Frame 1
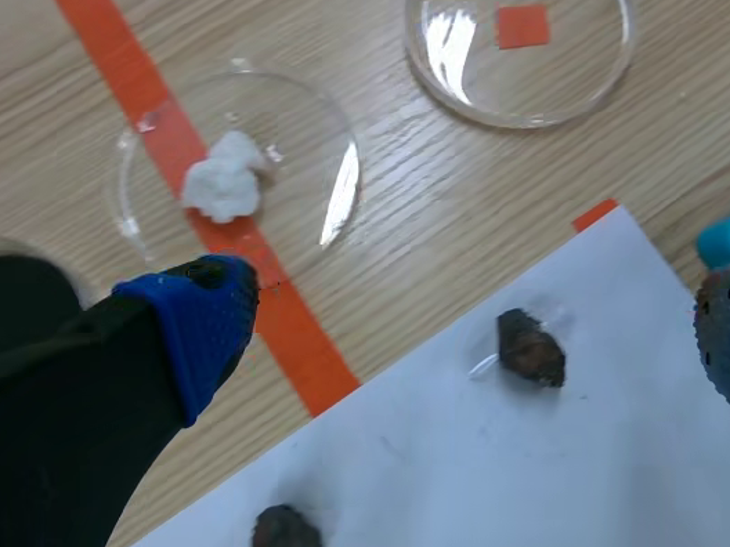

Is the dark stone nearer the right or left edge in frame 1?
Right.
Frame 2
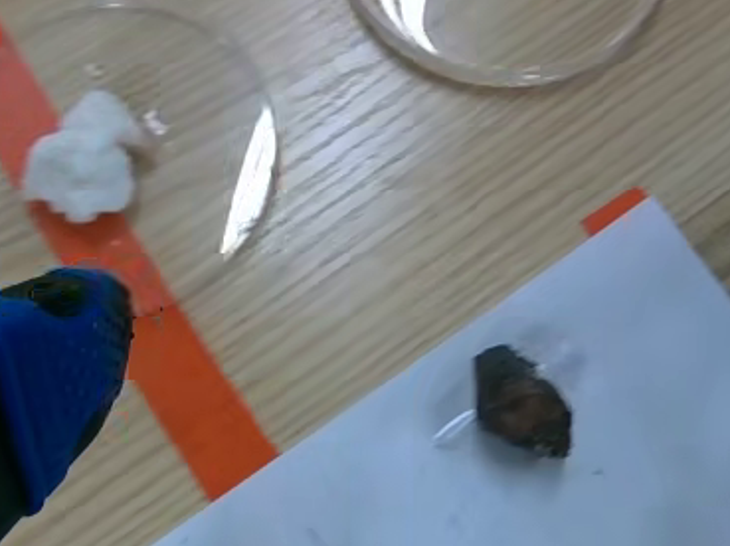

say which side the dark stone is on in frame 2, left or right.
Right.
